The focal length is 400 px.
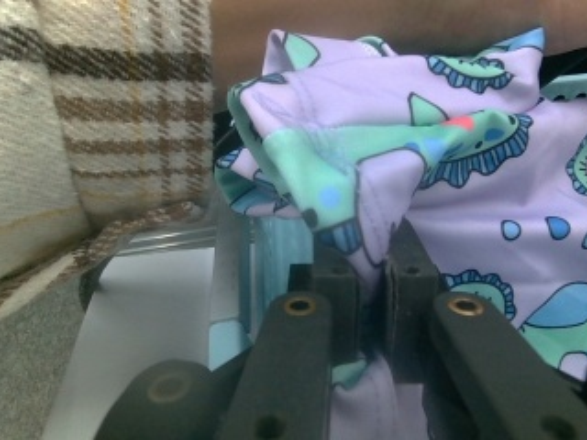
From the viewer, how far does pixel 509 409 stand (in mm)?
49

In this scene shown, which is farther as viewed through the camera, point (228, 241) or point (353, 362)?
point (228, 241)

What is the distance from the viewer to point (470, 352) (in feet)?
0.197

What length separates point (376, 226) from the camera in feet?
0.301

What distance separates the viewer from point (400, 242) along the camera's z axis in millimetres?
93

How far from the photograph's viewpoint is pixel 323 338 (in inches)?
2.56

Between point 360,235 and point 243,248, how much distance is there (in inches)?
3.13

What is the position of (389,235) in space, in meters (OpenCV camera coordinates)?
(0.023, 0.004, 0.093)

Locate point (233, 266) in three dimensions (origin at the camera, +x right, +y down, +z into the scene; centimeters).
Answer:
(-2.2, 1.8, 15.2)

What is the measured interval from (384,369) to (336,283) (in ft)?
0.073

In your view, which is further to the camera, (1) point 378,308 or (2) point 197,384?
(1) point 378,308

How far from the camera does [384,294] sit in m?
0.086

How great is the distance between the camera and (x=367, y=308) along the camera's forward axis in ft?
0.296

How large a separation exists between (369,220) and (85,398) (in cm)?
21.4

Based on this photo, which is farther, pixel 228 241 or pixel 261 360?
pixel 228 241

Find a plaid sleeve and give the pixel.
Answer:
[72,120]

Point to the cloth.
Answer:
(523, 184)

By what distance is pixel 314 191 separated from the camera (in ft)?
0.294

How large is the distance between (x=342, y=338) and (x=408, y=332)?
14 mm
